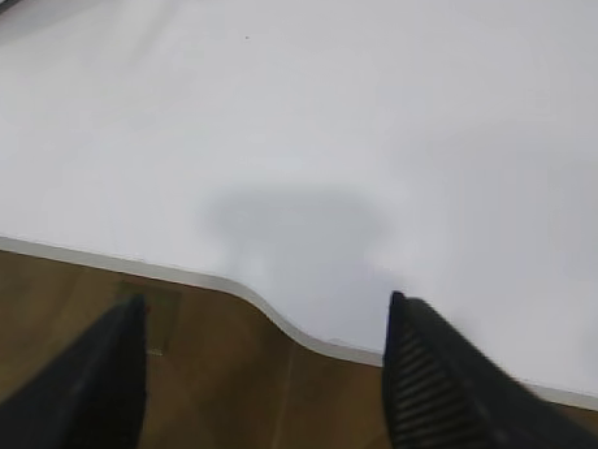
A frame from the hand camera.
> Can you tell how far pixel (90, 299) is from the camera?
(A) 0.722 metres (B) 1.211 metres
B
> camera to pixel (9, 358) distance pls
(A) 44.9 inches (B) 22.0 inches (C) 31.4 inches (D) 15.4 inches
A
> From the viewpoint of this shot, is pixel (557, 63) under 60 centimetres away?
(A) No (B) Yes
B
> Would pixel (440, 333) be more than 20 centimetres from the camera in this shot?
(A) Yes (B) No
B
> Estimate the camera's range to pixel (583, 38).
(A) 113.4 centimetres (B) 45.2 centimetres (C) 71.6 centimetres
B
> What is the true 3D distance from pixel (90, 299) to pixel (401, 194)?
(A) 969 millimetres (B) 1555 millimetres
A
